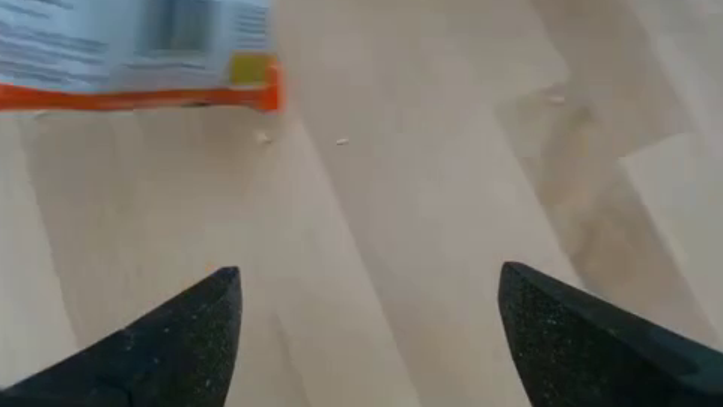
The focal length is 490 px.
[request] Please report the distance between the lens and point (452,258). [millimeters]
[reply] about 241 mm
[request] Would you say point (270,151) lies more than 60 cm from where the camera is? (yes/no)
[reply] no
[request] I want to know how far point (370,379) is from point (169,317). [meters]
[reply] about 0.163 m
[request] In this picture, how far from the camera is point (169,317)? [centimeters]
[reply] about 7.7 cm
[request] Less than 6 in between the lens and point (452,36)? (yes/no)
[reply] no
